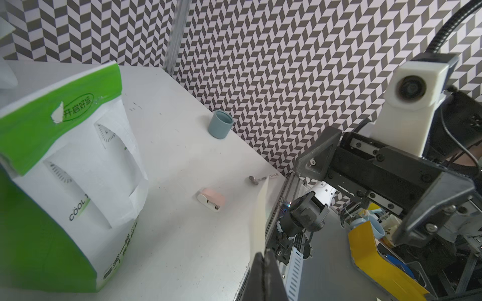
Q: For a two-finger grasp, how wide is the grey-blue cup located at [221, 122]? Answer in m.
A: Approx. 0.073 metres
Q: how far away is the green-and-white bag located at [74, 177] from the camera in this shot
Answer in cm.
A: Approx. 13.7 centimetres
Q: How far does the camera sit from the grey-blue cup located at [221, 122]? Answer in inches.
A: Approx. 23.1 inches
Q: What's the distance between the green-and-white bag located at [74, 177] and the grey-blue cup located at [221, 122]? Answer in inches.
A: Approx. 18.6 inches
